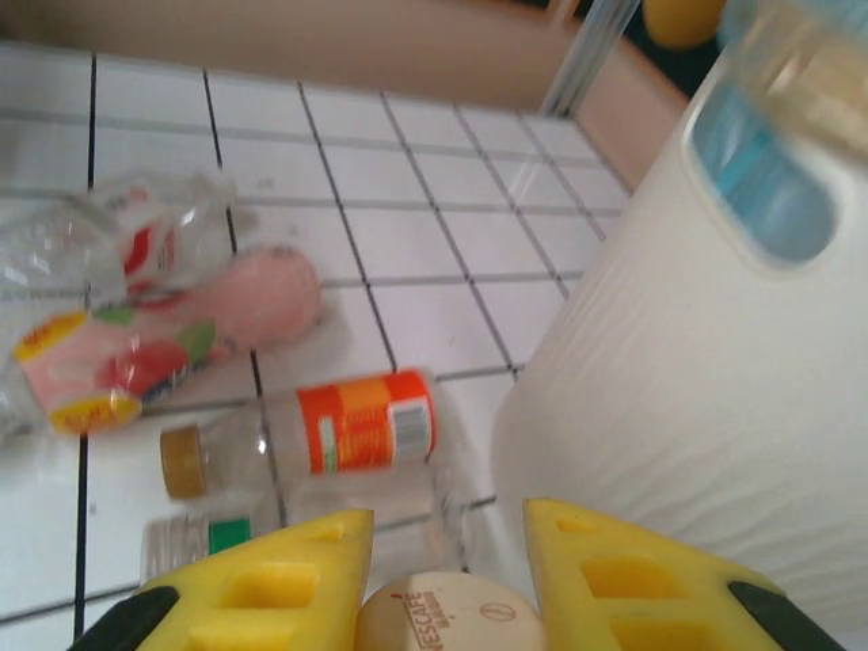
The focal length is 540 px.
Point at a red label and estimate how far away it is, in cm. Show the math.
Pixel: (375, 421)
Endpoints: (307, 434), (432, 412)
Span in pixels = √((432 − 307)² + (434 − 412)²) = 127 px
Physical span ≈ 7.3 cm
Depth = focal length × physical span / span in pixels = 540 × 7.3 / 127 = 31.0 cm
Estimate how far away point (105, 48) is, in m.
0.570
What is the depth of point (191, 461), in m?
0.276
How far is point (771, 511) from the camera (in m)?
0.199
